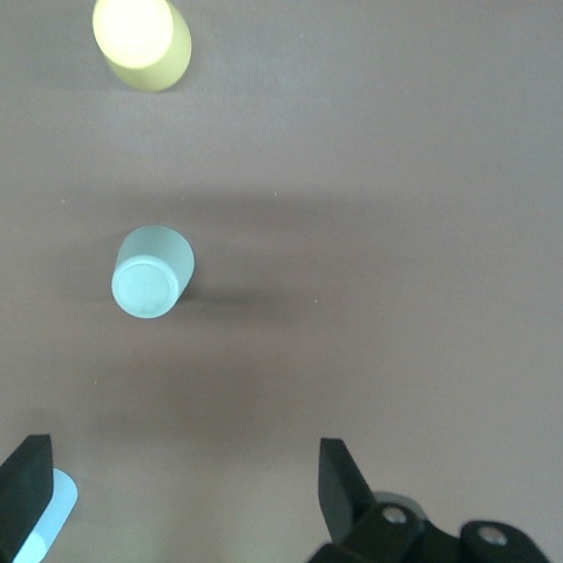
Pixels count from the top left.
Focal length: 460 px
- If the gripper pushed the yellow cup at column 142, row 35 sideways away from itself, which way would the yellow cup at column 142, row 35 slide, left or right, from the camera's view?
(a) right (b) left
- (b)
- With the camera turning rightward, would whatever is at the centre of the current view leave the shot later or earlier than the yellow cup at column 142, row 35?
(a) later (b) earlier
- (a)
